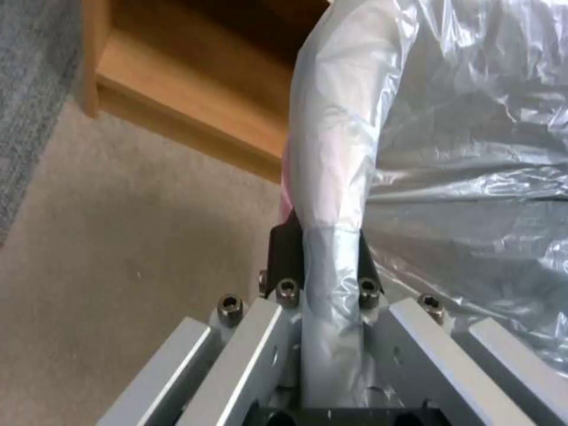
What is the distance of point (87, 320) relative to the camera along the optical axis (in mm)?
341

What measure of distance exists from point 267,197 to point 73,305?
31.3 cm

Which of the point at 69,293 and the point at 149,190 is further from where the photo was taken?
the point at 149,190

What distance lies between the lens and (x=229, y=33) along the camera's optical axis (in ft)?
1.759

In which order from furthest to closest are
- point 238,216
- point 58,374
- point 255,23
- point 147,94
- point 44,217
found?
point 255,23
point 238,216
point 147,94
point 44,217
point 58,374

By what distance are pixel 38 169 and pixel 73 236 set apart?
8.1 centimetres

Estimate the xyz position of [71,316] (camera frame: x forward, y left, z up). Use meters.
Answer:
(0.335, 0.244, -0.092)

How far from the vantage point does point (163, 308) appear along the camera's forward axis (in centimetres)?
38.6

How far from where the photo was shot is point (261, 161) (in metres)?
0.512

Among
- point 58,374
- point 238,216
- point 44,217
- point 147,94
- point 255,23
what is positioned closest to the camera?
point 58,374

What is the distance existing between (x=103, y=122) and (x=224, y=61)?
0.203m

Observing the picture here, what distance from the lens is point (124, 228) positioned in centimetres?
39.5

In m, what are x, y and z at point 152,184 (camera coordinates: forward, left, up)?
(0.436, 0.195, 0.030)

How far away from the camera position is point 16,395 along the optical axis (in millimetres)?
292

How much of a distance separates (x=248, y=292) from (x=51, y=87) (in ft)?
1.176

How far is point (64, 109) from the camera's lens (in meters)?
0.411

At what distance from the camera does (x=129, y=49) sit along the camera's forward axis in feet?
1.359

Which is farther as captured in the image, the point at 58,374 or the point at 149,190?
the point at 149,190

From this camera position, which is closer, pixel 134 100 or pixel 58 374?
pixel 58 374

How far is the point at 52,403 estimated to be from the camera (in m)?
0.303

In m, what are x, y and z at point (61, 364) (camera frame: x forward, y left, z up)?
(0.316, 0.241, -0.125)

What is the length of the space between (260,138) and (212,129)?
8.1cm

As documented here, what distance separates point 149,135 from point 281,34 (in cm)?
32.6
